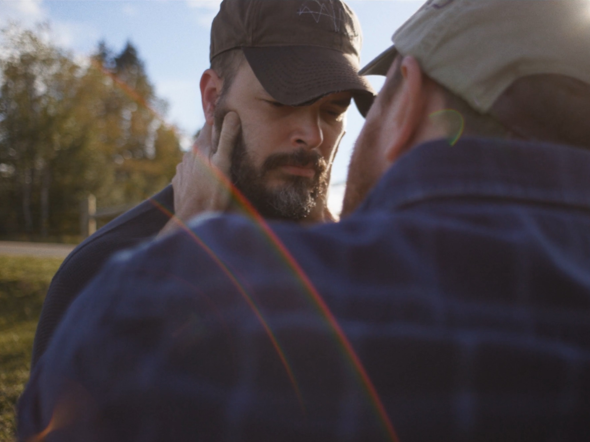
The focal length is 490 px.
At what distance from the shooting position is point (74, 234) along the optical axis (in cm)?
2441

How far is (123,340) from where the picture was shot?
0.65 m

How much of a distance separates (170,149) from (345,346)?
3890 cm

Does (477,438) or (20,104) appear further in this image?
(20,104)

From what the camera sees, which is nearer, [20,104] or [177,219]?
[177,219]

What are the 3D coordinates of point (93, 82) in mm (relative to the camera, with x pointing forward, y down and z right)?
(29895, -8289, -12071)

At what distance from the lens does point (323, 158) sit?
2.48 m

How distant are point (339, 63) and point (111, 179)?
30355 mm

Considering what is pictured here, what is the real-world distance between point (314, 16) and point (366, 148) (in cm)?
148

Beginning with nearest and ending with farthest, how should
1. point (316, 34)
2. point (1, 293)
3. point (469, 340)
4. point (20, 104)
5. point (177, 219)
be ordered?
1. point (469, 340)
2. point (177, 219)
3. point (316, 34)
4. point (1, 293)
5. point (20, 104)

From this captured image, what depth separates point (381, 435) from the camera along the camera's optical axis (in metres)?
0.62

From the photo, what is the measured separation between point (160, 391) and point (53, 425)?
0.17 m

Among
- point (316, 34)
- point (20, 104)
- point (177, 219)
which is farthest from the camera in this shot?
point (20, 104)

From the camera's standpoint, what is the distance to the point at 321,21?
2.37m

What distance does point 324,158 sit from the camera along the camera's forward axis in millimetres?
2488

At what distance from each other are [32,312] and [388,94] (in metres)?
6.05

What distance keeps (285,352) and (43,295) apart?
6.65 m

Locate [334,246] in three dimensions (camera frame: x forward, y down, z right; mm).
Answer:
(668, 35, 55)

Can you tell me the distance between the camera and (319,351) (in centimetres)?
63

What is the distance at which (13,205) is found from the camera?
2749cm

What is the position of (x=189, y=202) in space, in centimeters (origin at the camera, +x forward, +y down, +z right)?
(207, -8, -44)

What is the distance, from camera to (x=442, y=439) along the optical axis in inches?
24.3

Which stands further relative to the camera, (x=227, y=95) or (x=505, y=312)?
(x=227, y=95)
